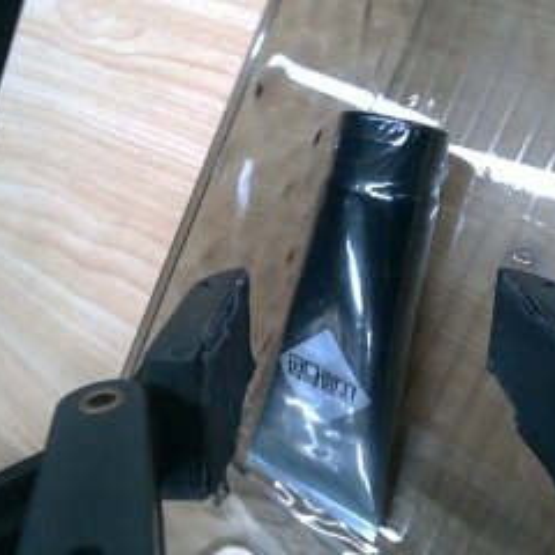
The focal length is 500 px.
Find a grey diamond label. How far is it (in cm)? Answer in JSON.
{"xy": [315, 368], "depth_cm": 17.5}
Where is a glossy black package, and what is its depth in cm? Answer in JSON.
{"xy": [322, 438], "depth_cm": 18.1}
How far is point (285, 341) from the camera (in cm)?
18.3
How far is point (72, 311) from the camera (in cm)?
27.1
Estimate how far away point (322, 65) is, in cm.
20.7
